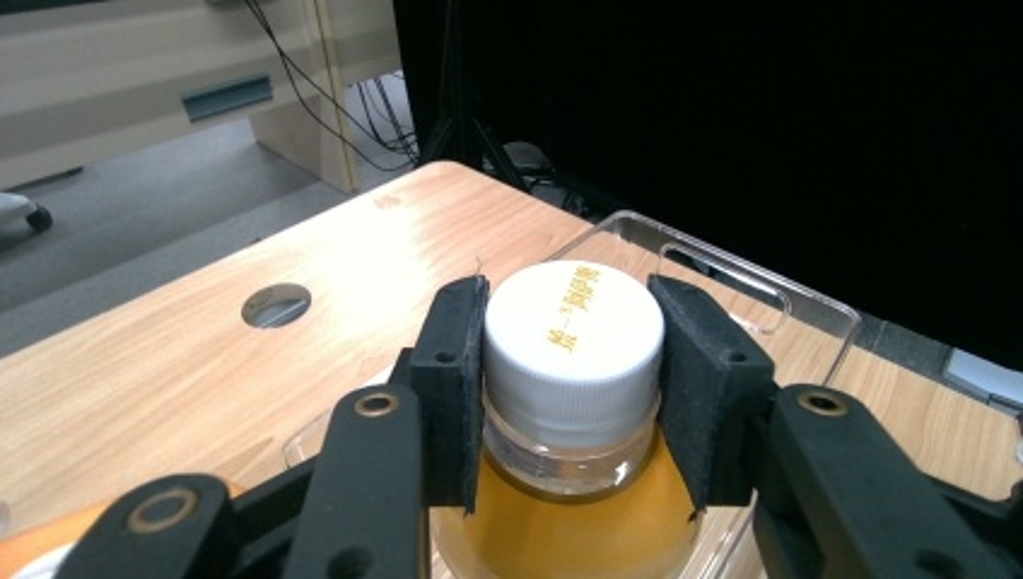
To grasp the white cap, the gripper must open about 2.8cm.
